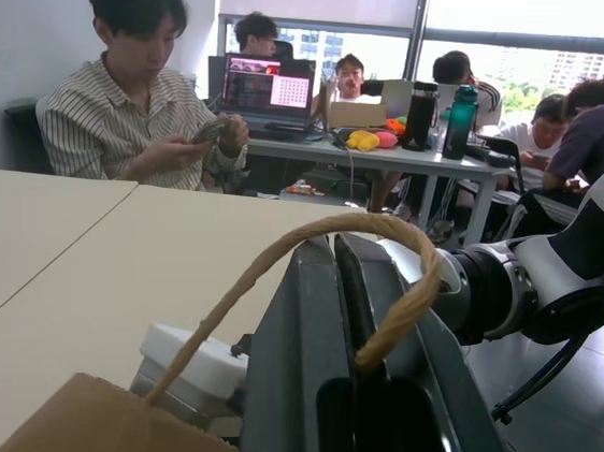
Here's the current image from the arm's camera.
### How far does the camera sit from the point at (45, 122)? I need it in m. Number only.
0.914

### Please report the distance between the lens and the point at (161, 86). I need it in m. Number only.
1.042

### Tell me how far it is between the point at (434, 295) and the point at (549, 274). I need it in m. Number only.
0.288

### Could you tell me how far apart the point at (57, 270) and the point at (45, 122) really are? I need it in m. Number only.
0.591

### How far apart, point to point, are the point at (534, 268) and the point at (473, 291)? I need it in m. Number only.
0.062

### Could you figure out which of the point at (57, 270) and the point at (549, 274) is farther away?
point at (57, 270)

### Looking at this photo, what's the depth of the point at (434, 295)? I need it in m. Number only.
0.069

